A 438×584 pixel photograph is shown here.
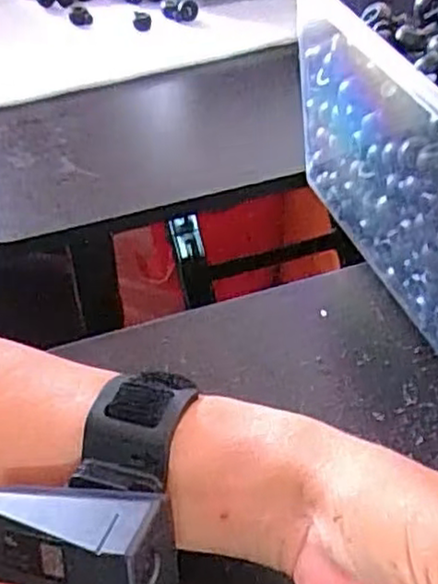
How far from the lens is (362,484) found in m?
0.226

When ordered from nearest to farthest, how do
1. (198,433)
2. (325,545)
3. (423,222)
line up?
1. (325,545)
2. (198,433)
3. (423,222)

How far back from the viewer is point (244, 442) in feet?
0.847

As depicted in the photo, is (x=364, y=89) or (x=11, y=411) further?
(x=364, y=89)

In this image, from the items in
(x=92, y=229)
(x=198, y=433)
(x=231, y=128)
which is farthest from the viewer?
(x=231, y=128)

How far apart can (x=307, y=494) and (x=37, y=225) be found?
286mm

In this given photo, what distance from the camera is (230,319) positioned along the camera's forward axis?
1.324ft

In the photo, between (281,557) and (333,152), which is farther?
(333,152)

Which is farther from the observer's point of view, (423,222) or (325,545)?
(423,222)

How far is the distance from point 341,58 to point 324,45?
15mm

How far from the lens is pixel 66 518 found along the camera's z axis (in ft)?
0.778

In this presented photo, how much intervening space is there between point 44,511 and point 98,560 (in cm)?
3.3

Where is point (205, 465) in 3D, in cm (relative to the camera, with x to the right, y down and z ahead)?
(-0.5, 6.3, 25.8)

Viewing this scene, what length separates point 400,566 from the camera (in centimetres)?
20.7

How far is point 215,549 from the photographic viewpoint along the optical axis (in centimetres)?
26.2

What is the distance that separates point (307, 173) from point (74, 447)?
0.908ft

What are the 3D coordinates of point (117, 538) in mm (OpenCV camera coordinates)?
(-32, 77, 222)

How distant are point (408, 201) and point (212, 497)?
0.601 ft

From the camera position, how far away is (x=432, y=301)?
1.207 feet

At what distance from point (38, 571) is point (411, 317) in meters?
0.243

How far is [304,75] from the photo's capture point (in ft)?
1.413

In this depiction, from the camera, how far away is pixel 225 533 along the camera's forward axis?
0.257 meters

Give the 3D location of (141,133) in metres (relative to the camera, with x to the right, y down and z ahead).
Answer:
(-0.058, -0.119, 0.534)
